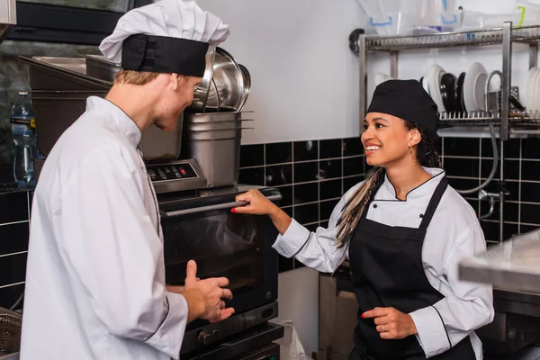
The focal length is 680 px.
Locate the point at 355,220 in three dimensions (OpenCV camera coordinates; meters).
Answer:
(0.30, 0.14, 2.40)

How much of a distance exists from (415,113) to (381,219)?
378 millimetres

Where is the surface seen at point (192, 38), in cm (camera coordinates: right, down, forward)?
(-20, -36, 174)

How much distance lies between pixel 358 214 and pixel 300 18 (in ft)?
4.54

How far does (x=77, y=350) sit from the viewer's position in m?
1.59

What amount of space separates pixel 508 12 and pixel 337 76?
3.03 ft

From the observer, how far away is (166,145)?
2.24 meters

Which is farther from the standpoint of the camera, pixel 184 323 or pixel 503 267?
pixel 184 323

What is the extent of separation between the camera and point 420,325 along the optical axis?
2.11 meters

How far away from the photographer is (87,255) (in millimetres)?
1495

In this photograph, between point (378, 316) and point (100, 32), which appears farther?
point (100, 32)

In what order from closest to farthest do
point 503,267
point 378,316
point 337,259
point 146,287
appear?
point 503,267
point 146,287
point 378,316
point 337,259

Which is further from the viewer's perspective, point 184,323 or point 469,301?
point 469,301

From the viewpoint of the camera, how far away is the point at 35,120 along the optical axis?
89.6 inches

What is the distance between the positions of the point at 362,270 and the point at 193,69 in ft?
3.28

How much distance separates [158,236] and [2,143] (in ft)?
3.51

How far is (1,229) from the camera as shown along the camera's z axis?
2.35 meters

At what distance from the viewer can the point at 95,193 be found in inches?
58.9

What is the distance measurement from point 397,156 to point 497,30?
129 centimetres

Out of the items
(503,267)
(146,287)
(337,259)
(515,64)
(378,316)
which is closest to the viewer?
(503,267)

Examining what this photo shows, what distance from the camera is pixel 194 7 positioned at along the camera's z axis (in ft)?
5.63

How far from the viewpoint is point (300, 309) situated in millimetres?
3543

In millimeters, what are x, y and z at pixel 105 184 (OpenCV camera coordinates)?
(-360, 9, 1499)
